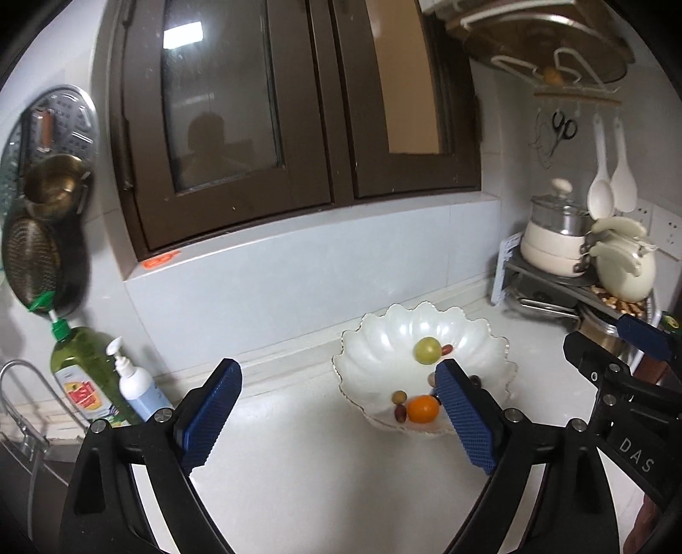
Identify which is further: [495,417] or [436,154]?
[436,154]

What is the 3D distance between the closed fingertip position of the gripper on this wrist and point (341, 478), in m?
0.256

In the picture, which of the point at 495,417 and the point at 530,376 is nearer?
the point at 495,417

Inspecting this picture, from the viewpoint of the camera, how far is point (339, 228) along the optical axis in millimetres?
403

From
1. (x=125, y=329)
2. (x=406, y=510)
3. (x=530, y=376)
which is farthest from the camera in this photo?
(x=530, y=376)

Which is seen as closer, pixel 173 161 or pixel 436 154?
pixel 173 161

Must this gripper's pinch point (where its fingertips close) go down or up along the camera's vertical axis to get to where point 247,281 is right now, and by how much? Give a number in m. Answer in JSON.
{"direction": "up", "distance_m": 0.047}

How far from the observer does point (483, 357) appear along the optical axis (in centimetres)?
38.9

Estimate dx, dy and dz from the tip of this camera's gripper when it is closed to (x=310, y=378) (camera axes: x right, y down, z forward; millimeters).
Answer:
(-49, 124, 317)

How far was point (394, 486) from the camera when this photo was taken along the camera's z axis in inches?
10.11

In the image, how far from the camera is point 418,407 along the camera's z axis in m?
0.316

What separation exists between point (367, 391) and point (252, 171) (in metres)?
0.403

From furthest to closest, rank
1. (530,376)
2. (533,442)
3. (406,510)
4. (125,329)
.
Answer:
(530,376), (125,329), (406,510), (533,442)

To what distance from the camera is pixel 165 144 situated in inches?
11.87

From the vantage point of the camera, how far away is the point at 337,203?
1.489 feet

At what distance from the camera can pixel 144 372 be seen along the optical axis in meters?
0.305

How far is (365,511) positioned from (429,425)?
0.473 ft

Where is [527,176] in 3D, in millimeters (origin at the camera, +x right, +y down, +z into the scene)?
(505, -303, 518)

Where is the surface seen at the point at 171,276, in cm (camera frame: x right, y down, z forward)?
(-24.8, -2.0, 33.2)

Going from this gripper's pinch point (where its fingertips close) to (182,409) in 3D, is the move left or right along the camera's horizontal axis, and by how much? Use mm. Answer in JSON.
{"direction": "left", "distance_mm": 53}

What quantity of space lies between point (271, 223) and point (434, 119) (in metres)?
0.423

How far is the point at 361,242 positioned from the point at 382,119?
24.5cm

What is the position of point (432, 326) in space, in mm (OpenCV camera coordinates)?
(181, 71, 476)

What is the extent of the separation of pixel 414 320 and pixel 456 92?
53.3 cm

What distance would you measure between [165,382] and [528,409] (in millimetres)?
630

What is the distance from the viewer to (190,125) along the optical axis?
1.021 ft

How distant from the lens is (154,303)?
1.100 feet
